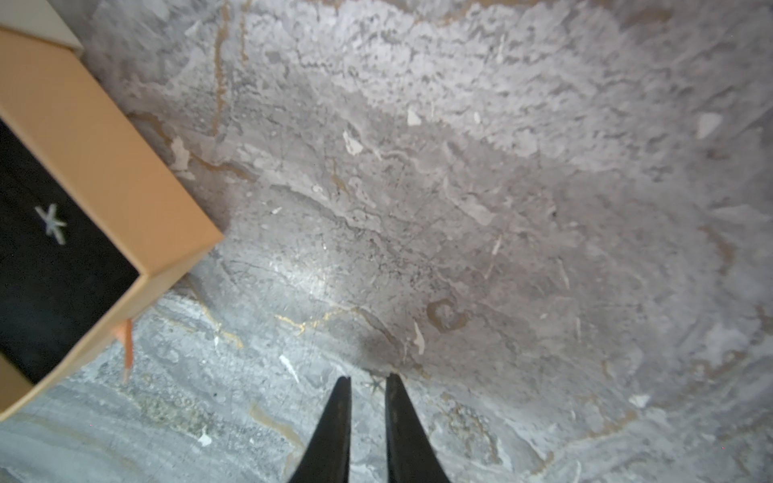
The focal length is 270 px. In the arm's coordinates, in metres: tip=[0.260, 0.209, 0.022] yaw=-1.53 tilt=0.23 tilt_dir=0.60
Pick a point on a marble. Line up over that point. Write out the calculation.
Marble: pixel (460, 173)
Going straight down, the gripper lands at: (376, 366)
Offset right in the image ≈ 0.026 m
Offset up in the image ≈ 0.070 m
Image right, in the arm's axes = (cos(yaw), sin(yaw)) = (cos(-1.53), sin(-1.53)) = (0.041, -0.999)
Image up, in the arm's axes = (-sin(yaw), cos(yaw)) = (0.999, 0.041)
Move = offset right · image right + offset up · image up = 0.026 · (0.041, -0.999) + 0.070 · (0.999, 0.041) = (0.071, -0.023) m
New position = tip + move = (0.260, 0.209) + (0.071, -0.023) = (0.331, 0.186) m
Length of the move = √(0.071² + (-0.023)²) = 0.075 m
Lined up to begin with (within 0.02 m)? 0.075 ≥ 0.02, so no
